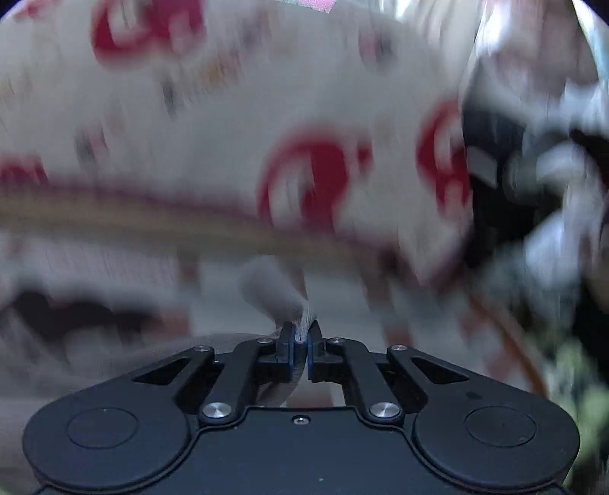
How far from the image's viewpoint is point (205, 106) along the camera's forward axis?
413 mm

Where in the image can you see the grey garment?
(276, 291)

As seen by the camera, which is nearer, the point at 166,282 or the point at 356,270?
the point at 166,282

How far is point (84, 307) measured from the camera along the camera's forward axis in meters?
0.338

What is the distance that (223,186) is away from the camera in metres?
0.511

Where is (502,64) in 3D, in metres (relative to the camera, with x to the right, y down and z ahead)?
(0.440, -0.433, 0.370)

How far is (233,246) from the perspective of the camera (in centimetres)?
55.4

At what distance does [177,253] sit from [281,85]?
0.350 metres

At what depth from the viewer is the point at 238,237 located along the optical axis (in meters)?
0.579

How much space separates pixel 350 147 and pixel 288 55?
0.681ft

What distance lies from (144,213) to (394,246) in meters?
0.561

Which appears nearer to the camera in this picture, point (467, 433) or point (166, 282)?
point (467, 433)

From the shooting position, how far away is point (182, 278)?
0.453 meters

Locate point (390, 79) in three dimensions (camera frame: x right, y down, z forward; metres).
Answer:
(0.169, -0.340, 0.419)

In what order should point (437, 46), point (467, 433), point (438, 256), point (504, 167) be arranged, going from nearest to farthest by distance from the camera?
point (467, 433)
point (437, 46)
point (504, 167)
point (438, 256)

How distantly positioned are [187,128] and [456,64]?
53.4cm

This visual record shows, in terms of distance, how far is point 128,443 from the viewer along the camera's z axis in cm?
4.1

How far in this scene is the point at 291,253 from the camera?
592mm
